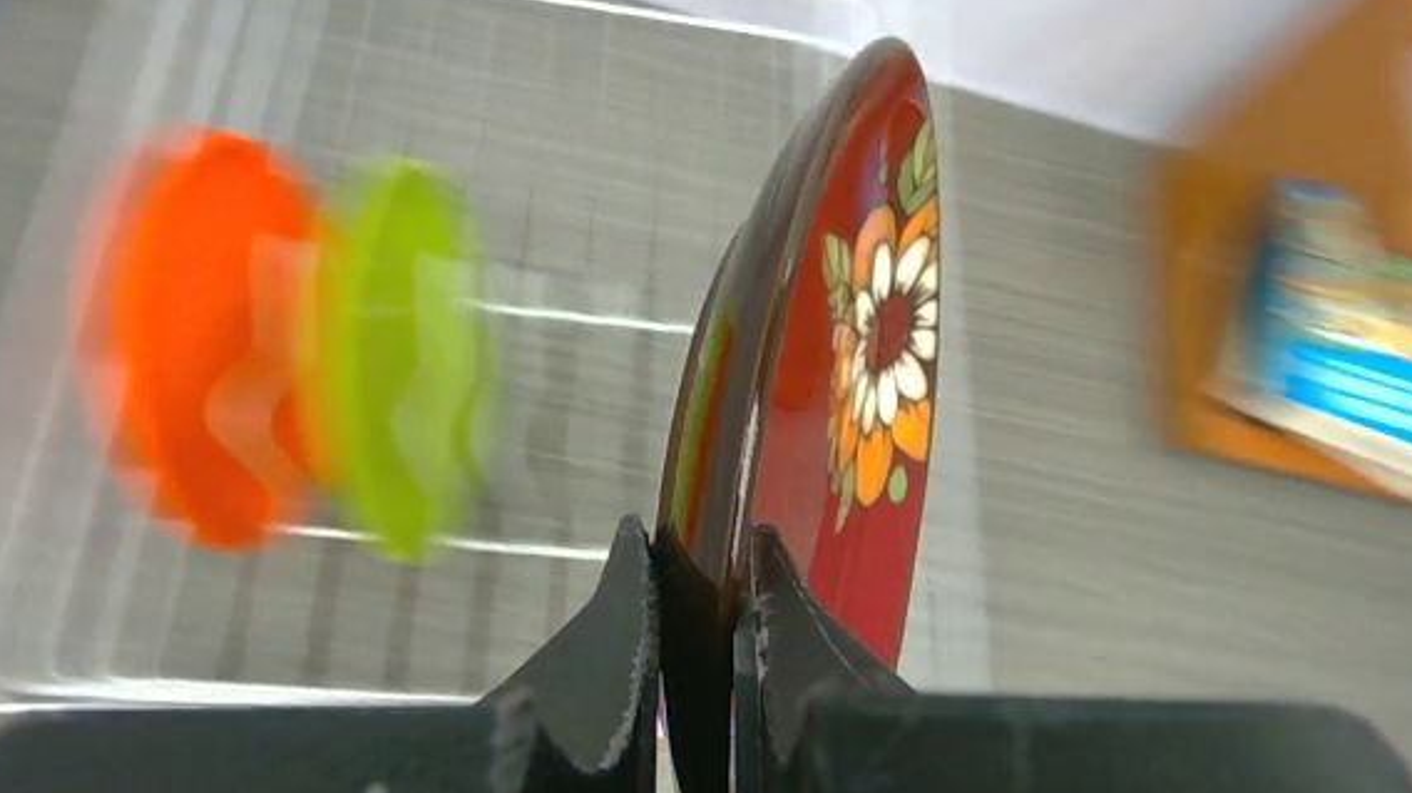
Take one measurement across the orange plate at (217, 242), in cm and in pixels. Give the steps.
Real size ≈ 13.8 cm
Edge pixels: (202, 542), (216, 132)
Size in pixels = √((216 - 202)² + (542 - 132)²) = 410 px
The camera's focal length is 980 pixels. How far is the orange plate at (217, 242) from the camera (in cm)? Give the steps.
Distance from the camera = focal length × real size / size in pixels = 980 × 13.8 / 410 = 33.0 cm
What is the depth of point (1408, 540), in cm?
53.1
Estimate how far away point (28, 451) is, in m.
0.39
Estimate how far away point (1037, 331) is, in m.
0.53
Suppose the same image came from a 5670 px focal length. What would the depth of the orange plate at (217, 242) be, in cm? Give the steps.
Distance from the camera = focal length × real size / size in pixels = 5670 × 13.8 / 410 = 190.8 cm
